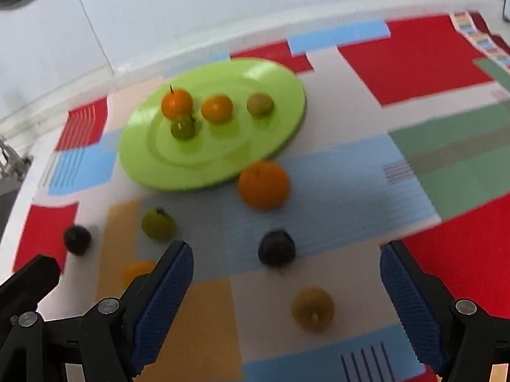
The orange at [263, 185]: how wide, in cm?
4.0 cm

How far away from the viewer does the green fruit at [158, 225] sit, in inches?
9.0 in

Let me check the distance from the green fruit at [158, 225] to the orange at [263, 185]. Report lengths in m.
0.093 m

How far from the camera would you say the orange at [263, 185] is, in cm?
23.1 cm

